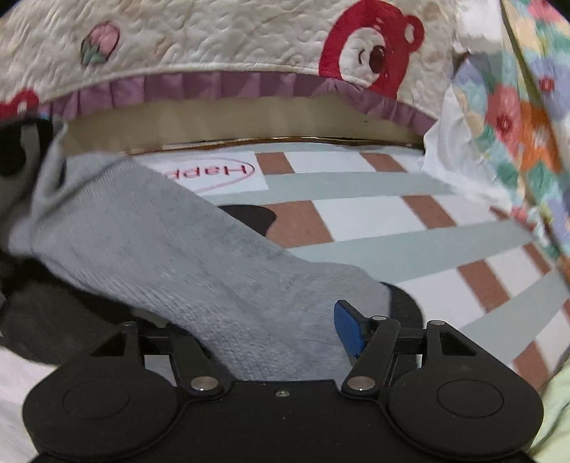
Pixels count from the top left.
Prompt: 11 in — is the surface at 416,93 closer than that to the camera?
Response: no

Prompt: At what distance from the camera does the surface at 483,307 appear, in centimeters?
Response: 22.0 cm

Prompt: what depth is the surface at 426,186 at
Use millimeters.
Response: 378 mm

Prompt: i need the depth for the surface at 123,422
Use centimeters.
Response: 4.0 cm

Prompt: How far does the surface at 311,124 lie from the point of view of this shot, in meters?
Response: 0.425 m

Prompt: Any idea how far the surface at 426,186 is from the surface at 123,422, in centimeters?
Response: 45.5 cm

